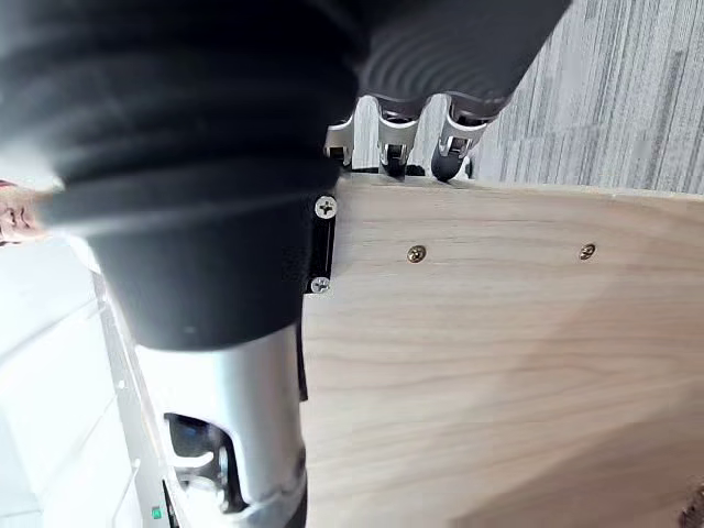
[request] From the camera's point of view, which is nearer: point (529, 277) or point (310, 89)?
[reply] Point (310, 89).
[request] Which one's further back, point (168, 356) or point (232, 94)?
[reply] Point (168, 356).
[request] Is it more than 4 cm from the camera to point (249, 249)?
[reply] Yes.
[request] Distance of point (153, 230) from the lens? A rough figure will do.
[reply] Around 7 cm.
